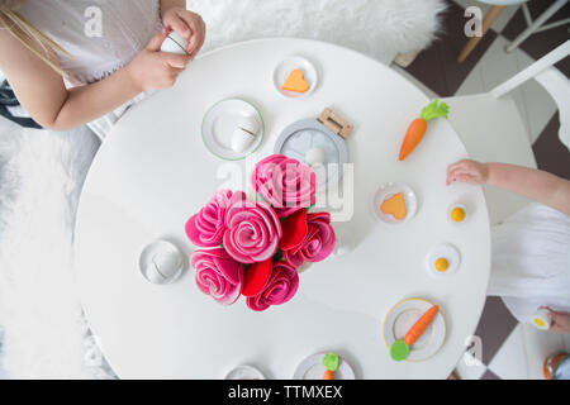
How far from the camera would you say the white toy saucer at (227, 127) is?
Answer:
Depth: 80.8 cm.
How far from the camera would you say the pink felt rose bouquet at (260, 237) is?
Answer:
Depth: 53.3 cm.
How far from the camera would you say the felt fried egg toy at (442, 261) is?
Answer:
Depth: 76.8 cm.
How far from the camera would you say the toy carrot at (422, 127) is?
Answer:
Depth: 77.0 cm.
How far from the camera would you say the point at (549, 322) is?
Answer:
Depth: 89.5 cm.
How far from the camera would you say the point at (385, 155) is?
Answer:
Depth: 79.8 cm.
